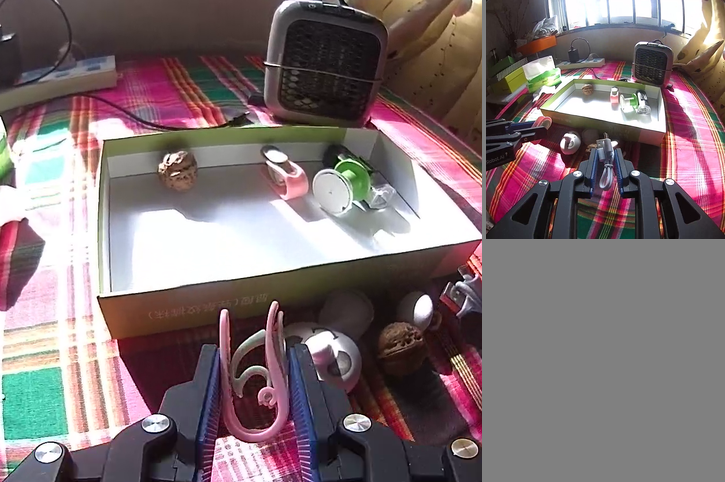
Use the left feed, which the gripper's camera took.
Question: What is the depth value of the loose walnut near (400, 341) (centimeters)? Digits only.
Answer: 15.8

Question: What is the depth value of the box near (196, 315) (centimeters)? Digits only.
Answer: 17.0

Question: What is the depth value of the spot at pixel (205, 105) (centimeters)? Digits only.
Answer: 37.4

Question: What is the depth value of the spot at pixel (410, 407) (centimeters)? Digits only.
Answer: 15.5

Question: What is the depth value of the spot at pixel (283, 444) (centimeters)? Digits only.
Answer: 14.0

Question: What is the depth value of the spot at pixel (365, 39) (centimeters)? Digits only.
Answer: 28.6

